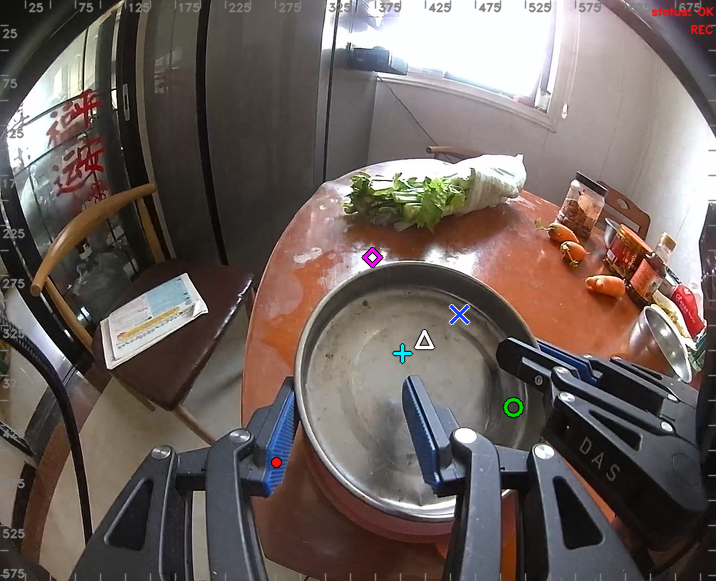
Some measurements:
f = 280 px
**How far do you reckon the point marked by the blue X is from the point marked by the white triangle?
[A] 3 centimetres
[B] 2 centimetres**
A

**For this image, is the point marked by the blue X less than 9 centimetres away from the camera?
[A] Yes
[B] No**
B

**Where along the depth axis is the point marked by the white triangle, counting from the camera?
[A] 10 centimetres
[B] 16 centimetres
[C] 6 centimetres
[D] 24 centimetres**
B

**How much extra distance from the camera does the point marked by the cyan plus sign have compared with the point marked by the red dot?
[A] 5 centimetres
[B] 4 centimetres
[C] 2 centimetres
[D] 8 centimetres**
D

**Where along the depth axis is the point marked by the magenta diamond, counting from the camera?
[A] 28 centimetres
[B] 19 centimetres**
A

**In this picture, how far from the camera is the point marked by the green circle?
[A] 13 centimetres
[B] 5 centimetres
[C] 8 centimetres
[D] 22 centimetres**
A

